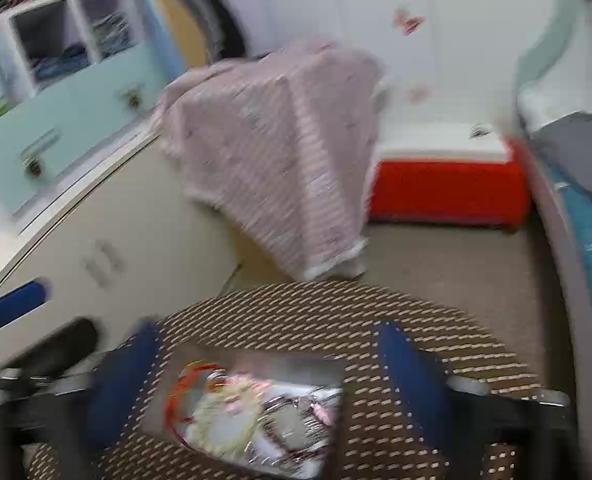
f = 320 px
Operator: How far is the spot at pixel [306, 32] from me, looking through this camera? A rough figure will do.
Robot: 1250 millimetres
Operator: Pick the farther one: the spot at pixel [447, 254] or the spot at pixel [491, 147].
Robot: the spot at pixel [447, 254]
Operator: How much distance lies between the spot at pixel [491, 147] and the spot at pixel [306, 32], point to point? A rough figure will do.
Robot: 952 millimetres
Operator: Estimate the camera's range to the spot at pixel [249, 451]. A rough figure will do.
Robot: 230 millimetres
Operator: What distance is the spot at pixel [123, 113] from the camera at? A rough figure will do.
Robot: 864 millimetres
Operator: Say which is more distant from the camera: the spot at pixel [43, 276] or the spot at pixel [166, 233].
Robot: the spot at pixel [166, 233]
